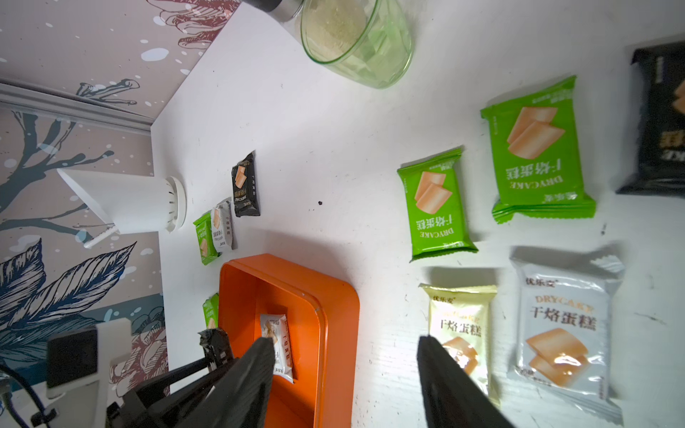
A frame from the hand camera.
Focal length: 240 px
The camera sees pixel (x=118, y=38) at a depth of 46 centimetres.
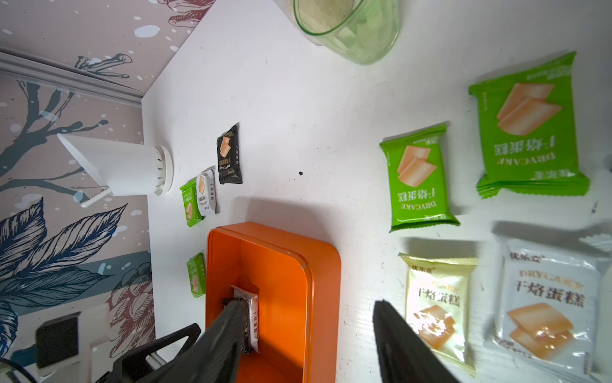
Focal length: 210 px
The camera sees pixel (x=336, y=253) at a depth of 24 centimetres.
